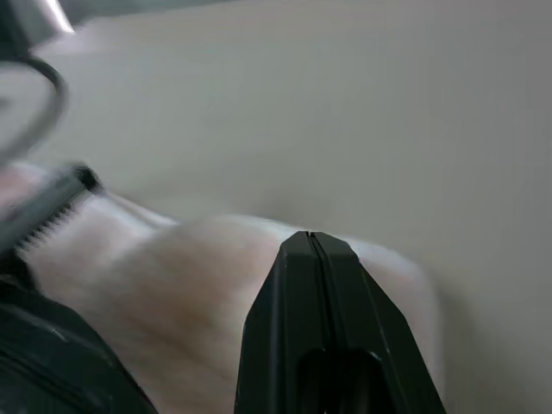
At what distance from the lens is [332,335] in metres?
0.06

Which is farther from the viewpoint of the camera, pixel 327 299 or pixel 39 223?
pixel 39 223

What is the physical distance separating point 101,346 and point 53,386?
12mm

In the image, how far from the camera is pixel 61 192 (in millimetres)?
134

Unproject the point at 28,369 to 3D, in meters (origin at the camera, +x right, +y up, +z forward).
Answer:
(-0.056, -0.038, 0.078)

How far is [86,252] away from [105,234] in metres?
0.01

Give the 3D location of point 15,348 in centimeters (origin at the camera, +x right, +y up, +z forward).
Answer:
(-6.3, -3.5, 8.3)

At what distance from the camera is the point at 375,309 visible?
0.07 meters

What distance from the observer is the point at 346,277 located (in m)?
0.07

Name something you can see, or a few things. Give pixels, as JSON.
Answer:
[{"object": "towel", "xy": [199, 302]}]

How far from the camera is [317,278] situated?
0.07 m

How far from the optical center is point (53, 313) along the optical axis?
0.09 m

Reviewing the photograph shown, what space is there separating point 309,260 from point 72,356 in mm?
58

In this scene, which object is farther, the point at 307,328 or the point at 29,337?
the point at 29,337

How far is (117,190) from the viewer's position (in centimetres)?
23.4

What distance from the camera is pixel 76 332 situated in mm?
81

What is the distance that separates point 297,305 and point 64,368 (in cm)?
5.6
